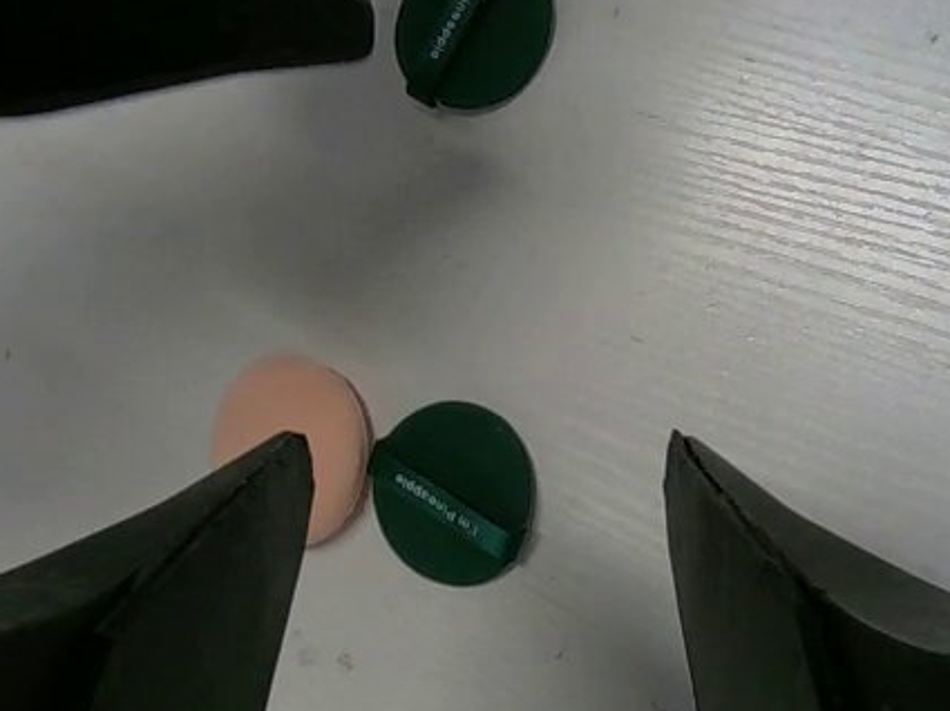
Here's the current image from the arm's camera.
How far off is the dark green round disc at column 450, row 472 from the hand's fingertips? -> 0.104 meters.
